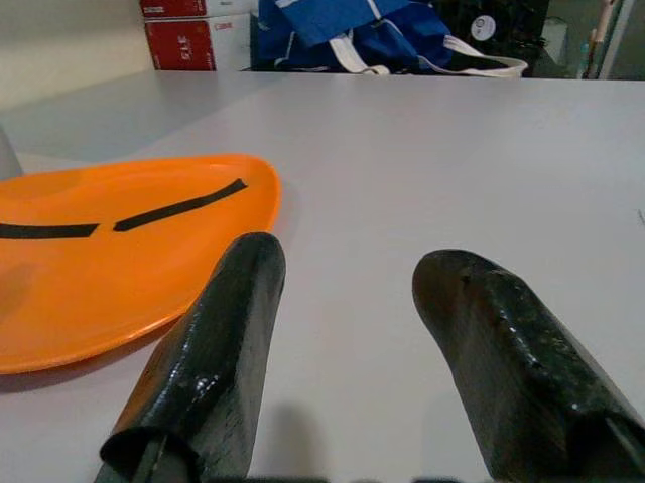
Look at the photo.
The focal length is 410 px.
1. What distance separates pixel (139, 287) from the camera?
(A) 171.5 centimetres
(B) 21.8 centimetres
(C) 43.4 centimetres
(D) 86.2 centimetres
(B) 21.8 centimetres
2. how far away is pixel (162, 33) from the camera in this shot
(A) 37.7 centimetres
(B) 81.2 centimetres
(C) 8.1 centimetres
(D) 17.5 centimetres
(B) 81.2 centimetres
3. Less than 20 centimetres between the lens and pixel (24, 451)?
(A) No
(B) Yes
(B) Yes
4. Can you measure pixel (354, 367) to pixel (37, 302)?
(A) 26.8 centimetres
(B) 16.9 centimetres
(B) 16.9 centimetres
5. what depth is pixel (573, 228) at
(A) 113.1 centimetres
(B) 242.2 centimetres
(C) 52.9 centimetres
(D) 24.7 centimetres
(D) 24.7 centimetres
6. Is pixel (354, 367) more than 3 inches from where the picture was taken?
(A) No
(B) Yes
(B) Yes
